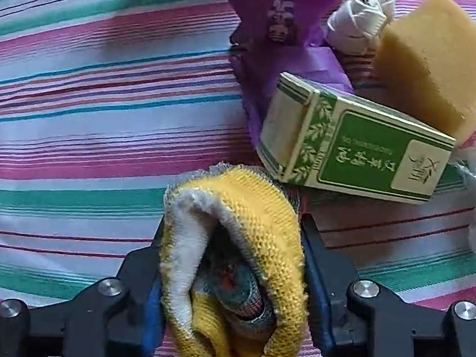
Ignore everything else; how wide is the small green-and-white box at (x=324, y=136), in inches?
1.2 in
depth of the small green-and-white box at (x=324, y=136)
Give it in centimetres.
10.6 cm
